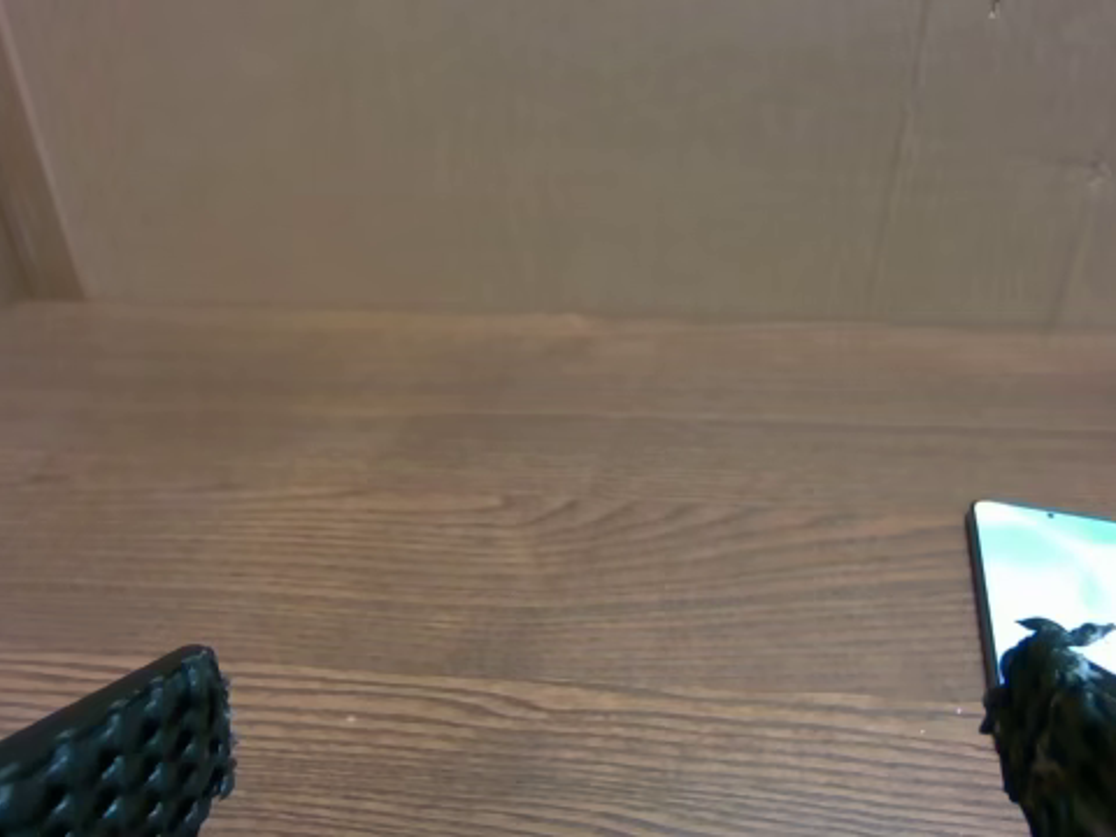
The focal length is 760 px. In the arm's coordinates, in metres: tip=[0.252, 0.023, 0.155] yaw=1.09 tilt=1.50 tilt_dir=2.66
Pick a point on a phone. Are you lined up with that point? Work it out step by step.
Phone: pixel (1063, 568)
Where the gripper would land, going straight down: below the picture
Error right in the picture ≈ 0.220 m
Error up in the picture ≈ 0.197 m
Picture right, in the arm's axes = (cos(yaw), sin(yaw)) = (cos(1.09), sin(1.09)) = (0.462, 0.887)
Picture up, in the arm's axes = (-sin(yaw), cos(yaw)) = (-0.887, 0.462)
Move = error right · picture right + error up · picture up = 0.220 · (0.462, 0.887) + 0.197 · (-0.887, 0.462) = (-0.073, 0.286) m
Goal = tip + move = (0.252, 0.023) + (-0.073, 0.286) = (0.179, 0.309) m
Distance to move = √((-0.073)² + 0.286²) = 0.295 m
Lined up (within 0.02 m)? 0.295 ≥ 0.02, so no
